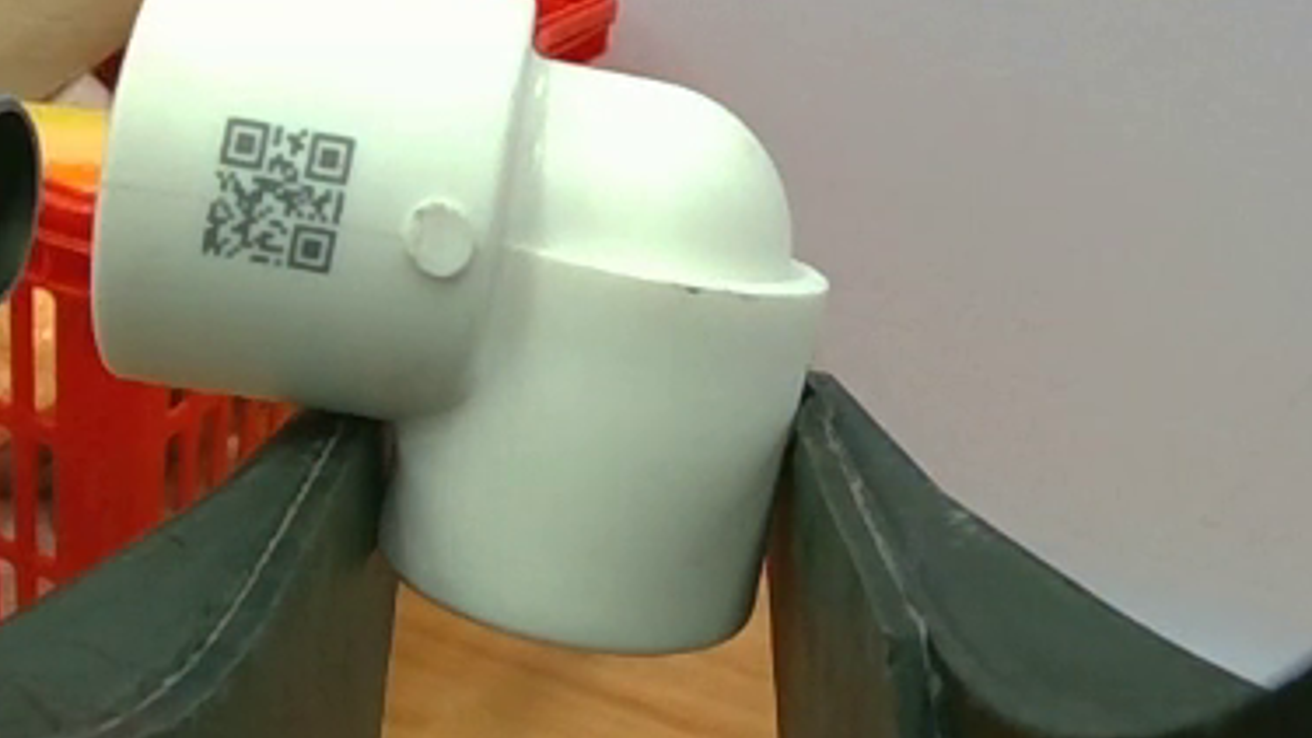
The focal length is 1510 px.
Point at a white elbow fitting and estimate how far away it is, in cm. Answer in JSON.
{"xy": [442, 232], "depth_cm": 10.7}
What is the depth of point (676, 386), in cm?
11.4
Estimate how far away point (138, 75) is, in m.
0.11
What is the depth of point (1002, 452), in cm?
65.4
